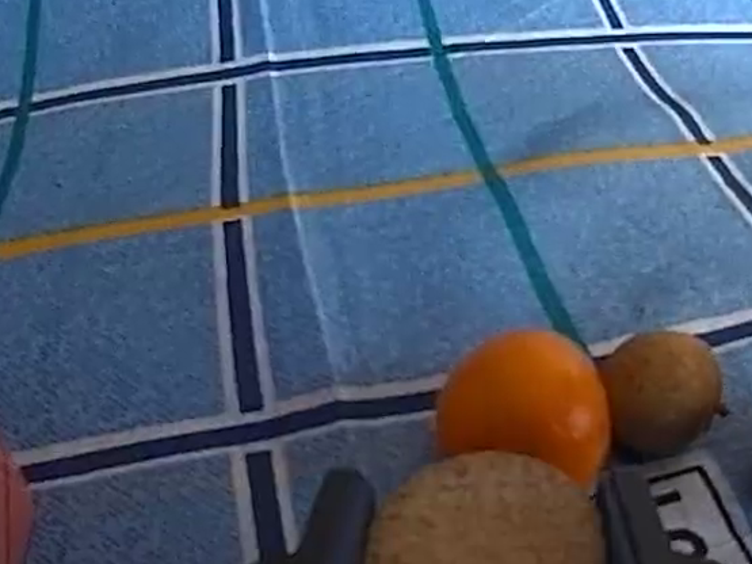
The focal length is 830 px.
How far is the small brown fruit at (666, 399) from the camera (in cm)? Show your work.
Physical size ≈ 2.6 cm
Opposite edges: (651, 332), (678, 451)
Apparent size = sqrt((678 - 651)^2 + (451 - 332)^2) = 122 px
Distance from the camera = focal length * physical size / apparent size = 830 * 2.6 / 122 = 17.7 cm
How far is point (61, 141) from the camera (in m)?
0.252
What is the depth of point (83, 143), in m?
0.253
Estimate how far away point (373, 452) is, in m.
0.171
